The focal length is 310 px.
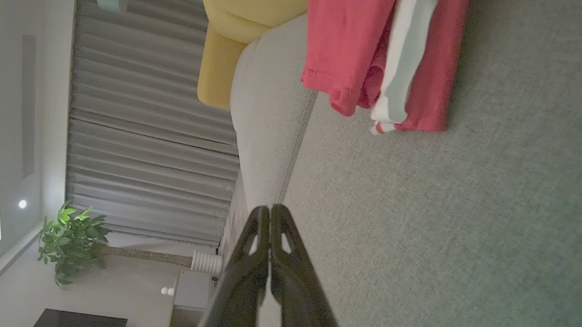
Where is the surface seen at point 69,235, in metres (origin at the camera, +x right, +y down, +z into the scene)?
(-2.256, 0.725, 2.877)

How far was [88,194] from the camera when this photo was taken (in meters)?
3.61

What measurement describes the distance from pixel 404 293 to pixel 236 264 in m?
0.12

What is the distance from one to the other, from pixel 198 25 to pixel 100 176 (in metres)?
2.13

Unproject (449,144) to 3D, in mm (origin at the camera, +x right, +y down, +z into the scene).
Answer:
(81, -9, 163)

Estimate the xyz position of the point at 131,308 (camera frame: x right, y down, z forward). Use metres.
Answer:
(-1.538, 1.396, 2.714)

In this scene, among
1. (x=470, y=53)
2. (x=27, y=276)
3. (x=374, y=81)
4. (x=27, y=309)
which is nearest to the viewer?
(x=470, y=53)

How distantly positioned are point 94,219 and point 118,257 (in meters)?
0.52

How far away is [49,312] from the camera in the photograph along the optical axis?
7.720ft

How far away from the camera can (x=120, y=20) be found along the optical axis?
3179 mm

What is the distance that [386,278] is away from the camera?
178 millimetres

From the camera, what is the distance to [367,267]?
0.643ft

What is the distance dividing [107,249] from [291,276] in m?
3.82

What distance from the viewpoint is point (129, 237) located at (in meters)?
3.78

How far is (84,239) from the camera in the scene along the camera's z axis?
2980mm

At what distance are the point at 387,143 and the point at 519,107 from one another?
8.3cm

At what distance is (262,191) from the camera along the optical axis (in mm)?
679

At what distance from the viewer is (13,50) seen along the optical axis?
8.567ft

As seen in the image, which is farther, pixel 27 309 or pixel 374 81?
pixel 27 309

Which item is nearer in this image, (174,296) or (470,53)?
(470,53)

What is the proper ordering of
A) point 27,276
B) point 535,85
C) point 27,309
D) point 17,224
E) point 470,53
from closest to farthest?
point 535,85 < point 470,53 < point 27,309 < point 27,276 < point 17,224

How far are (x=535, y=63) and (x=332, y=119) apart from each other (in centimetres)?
19.0

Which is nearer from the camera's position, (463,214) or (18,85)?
(463,214)
